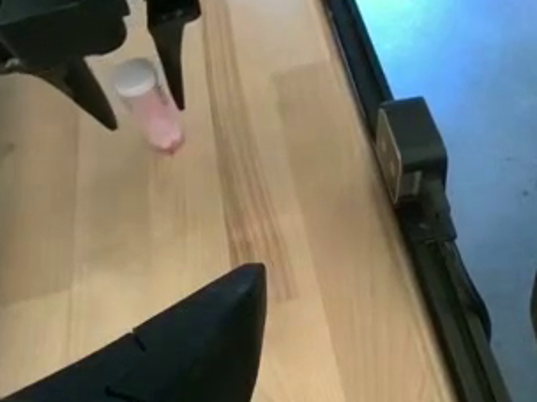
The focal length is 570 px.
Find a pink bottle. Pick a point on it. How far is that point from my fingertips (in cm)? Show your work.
Where the fingertips would meet: pixel (402, 296), depth ~ 11.0 cm
Pink bottle: pixel (138, 87), depth ~ 33.6 cm
Forward = object depth - fingertip depth = 33.6 - 11.0 = 22.6 cm
Right of the fingertips ~ -13.5 cm
Down from the fingertips ~ -8.4 cm
Straight-line distance = sqrt(forward**2 + right**2 + down**2) = sqrt(22.6**2 + (-13.5)**2 + (-8.4)**2) = 27.6 cm
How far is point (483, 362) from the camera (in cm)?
28.2
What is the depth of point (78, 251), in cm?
34.6
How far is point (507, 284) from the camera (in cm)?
115.7
